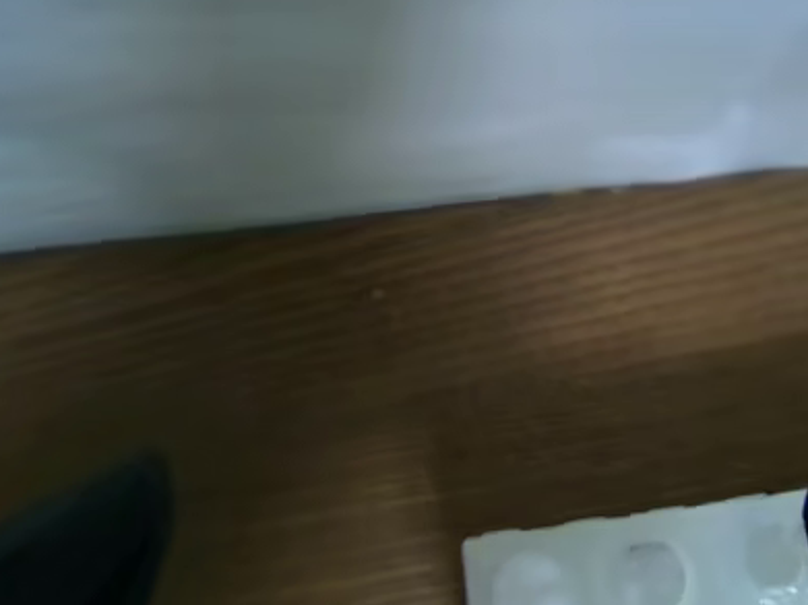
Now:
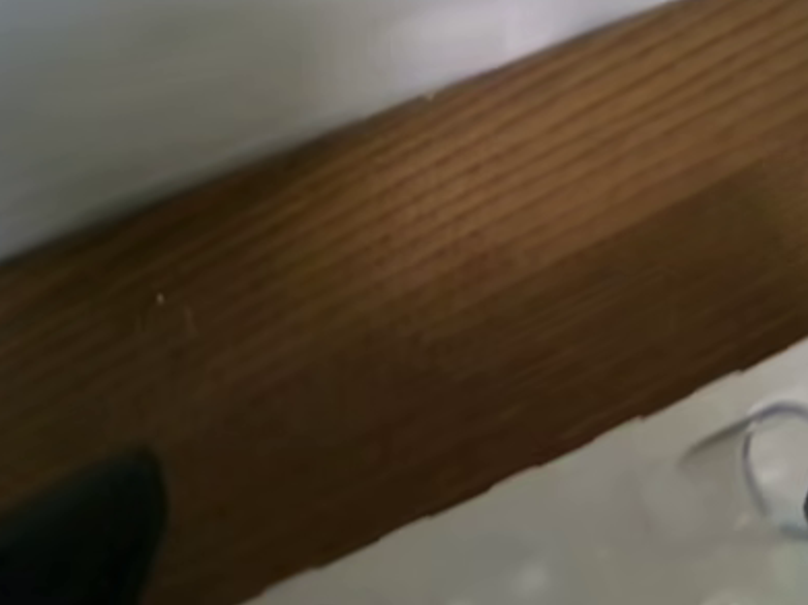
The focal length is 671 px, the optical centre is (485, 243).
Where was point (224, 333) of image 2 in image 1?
[419, 333]
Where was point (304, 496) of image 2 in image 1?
[454, 477]
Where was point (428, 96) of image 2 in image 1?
[616, 191]
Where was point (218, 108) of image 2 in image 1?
[468, 163]
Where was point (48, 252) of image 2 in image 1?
[300, 231]
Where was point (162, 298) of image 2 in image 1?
[378, 292]
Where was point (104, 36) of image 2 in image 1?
[428, 102]
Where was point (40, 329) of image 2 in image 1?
[282, 288]
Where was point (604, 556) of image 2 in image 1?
[726, 581]
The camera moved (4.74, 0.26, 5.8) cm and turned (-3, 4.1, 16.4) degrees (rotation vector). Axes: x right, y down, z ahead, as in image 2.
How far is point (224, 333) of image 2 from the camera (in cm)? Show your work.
Same point in image 1: (419, 333)
Lens distortion: small
With the camera's turn undone = (419, 333) rotated by (3, -4.1, -16.4) degrees = (395, 320)
Parallax in x = 395 - 224 = 171 px
Pixels from centre = 395 - 485 = -90 px
Depth = (focal length × move right - pixels from centre × move ahead) / parallax = (671 × 4.74 - (-90) × 5.8) / 171 = (3180.54 - (-522)) / 171 = 3702.54 / 171 = 21.7 cm
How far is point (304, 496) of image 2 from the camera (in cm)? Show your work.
Same point in image 1: (454, 477)
Lens distortion: small
With the camera's turn undone = (454, 477) rotated by (3, -4.1, -16.4) degrees = (469, 445)
Parallax in x = 469 - 304 = 165 px
Pixels from centre = 469 - 485 = -16 px
Depth = (focal length × move right - pixels from centre × move ahead) / parallax = (671 × 4.74 - (-16) × 5.8) / 165 = (3180.54 - (-92.8)) / 165 = 3273.34 / 165 = 19.8 cm
